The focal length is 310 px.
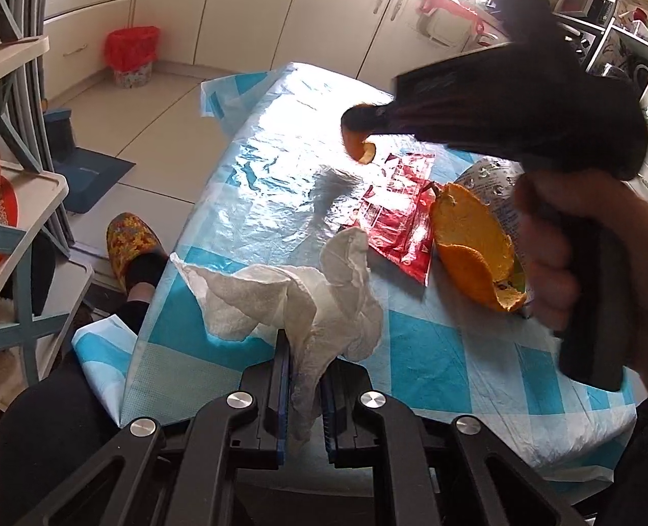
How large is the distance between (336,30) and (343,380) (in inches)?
53.55

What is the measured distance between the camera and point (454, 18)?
0.83 meters

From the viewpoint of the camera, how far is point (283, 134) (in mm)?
253

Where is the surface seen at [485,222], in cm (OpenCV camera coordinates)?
(12.6, -3.1, 21.9)

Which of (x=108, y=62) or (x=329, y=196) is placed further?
(x=108, y=62)

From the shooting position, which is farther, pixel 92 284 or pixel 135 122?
pixel 135 122

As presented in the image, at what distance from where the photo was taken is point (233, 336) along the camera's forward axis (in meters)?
0.12

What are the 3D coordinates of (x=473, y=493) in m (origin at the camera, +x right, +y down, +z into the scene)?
(0.031, 0.045, 0.044)

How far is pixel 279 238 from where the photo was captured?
176mm

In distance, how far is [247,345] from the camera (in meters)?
0.13

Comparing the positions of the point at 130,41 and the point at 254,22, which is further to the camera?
the point at 254,22

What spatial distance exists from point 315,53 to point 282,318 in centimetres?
134.5

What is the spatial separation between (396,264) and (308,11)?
127.8 centimetres

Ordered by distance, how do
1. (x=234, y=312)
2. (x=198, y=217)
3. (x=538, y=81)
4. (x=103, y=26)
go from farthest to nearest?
(x=103, y=26) → (x=198, y=217) → (x=234, y=312) → (x=538, y=81)

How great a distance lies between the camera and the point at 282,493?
0.324 ft

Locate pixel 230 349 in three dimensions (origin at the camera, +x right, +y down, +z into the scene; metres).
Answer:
(-0.039, 0.036, 0.124)

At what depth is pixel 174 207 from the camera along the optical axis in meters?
0.71

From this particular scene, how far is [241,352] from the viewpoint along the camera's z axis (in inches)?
4.93

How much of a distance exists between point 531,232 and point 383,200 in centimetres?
12.9

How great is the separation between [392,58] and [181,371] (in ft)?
4.55

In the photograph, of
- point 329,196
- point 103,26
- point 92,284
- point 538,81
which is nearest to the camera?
point 538,81

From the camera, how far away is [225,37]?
105.1 centimetres

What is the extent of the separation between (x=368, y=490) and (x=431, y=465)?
61mm
